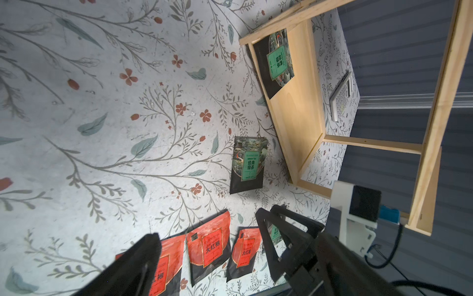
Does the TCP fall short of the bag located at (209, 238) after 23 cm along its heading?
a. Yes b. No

b. No

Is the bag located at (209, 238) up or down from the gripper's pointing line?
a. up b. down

b. down

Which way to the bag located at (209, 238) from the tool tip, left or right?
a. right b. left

b. left

